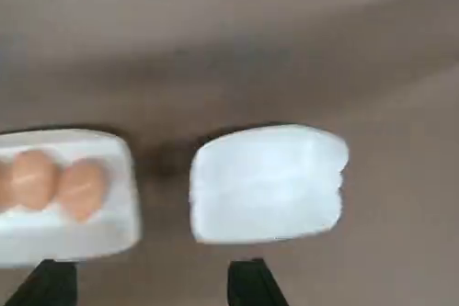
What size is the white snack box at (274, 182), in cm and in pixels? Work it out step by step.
Real span ~ 14.6 cm
Opposite edges: (190, 188), (342, 179)
Span in pixels = sqrt((342 - 190)**2 + (188 - 179)**2) = 152 px
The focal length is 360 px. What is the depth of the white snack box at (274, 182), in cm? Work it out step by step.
Depth = focal length * real span / span in pixels = 360 * 14.6 / 152 = 34.6 cm
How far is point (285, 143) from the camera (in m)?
0.324
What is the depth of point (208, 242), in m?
0.381
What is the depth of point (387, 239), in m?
0.406
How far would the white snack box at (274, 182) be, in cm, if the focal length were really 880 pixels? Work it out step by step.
Depth = focal length * real span / span in pixels = 880 * 14.6 / 152 = 84.5 cm
